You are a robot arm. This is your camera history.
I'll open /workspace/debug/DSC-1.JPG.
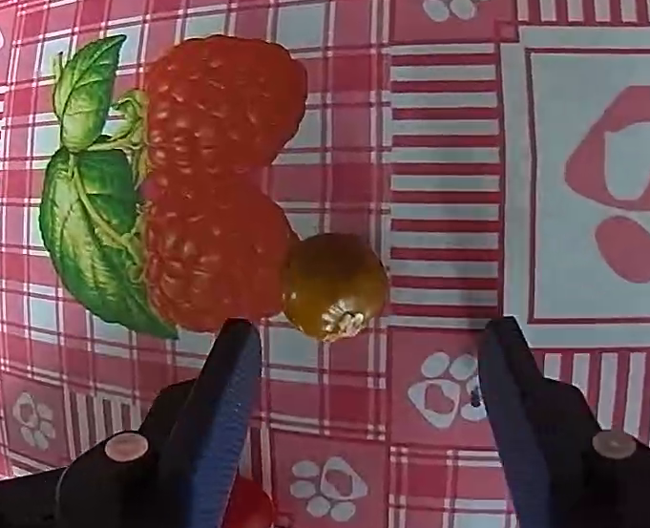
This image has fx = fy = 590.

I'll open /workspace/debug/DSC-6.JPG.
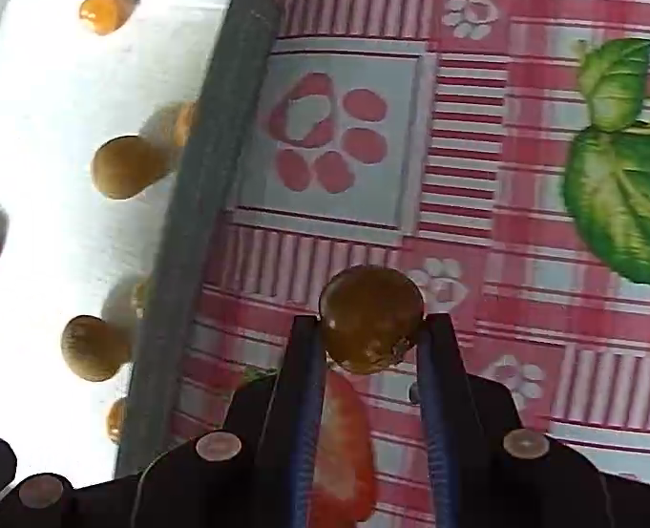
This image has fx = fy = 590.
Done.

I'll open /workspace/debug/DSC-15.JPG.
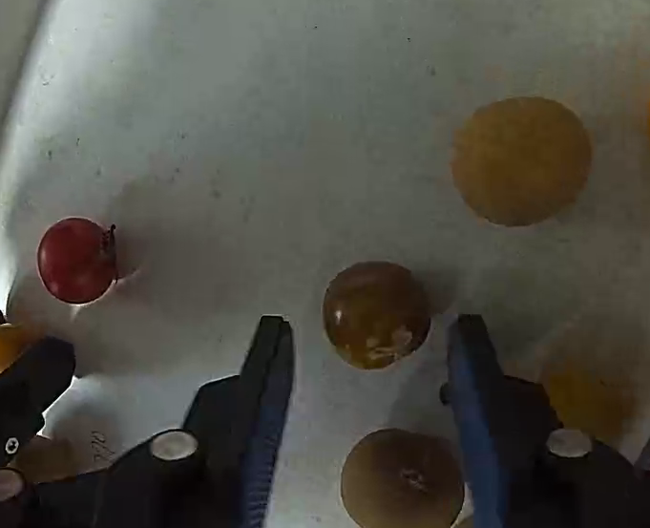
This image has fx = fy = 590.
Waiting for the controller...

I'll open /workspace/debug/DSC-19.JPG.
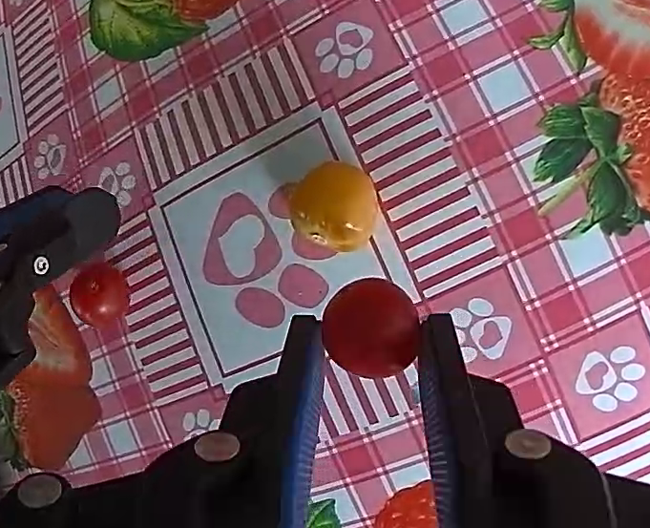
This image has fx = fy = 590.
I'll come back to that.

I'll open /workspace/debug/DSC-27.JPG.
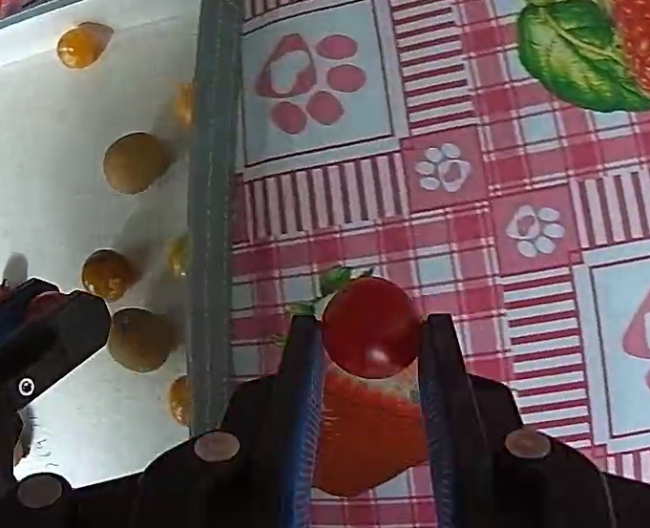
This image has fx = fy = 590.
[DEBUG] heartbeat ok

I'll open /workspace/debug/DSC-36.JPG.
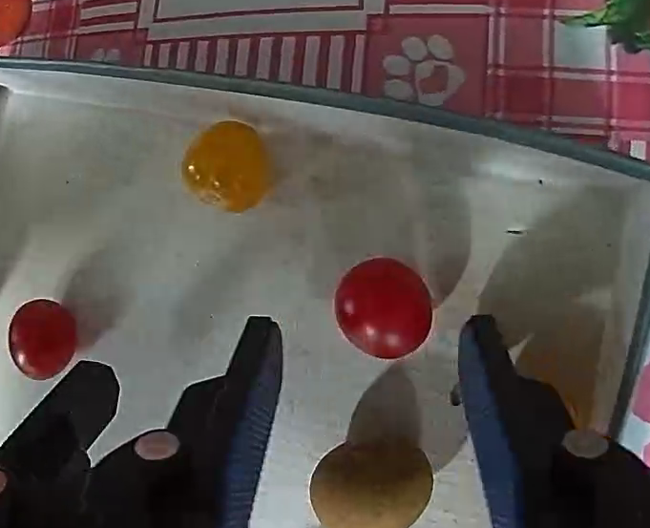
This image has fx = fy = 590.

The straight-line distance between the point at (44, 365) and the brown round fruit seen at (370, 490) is 4 in.
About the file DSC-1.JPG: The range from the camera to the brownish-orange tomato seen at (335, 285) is 5 in.
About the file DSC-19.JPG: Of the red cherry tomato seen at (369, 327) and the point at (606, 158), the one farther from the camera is the point at (606, 158).
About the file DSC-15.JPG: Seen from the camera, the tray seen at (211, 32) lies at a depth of 6 in.
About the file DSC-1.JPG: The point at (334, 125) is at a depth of 5 in.
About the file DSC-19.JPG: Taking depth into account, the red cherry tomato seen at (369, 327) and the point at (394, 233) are 2 in apart.
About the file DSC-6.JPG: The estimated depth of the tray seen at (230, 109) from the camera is 8 in.
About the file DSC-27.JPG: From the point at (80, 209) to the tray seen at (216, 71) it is 4 in.
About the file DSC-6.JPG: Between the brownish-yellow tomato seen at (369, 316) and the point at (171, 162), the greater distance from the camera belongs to the point at (171, 162).
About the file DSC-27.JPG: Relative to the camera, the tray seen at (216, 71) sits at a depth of 9 in.
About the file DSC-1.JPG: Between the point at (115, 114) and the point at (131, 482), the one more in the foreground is the point at (131, 482).
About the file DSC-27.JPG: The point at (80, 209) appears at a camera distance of 11 in.
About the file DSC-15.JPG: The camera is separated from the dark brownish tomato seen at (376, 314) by 5 in.
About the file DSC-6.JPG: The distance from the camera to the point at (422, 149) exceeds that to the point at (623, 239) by 1 in.
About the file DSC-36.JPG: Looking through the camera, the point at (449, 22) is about 5 in away.
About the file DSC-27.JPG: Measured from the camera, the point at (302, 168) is 9 in away.
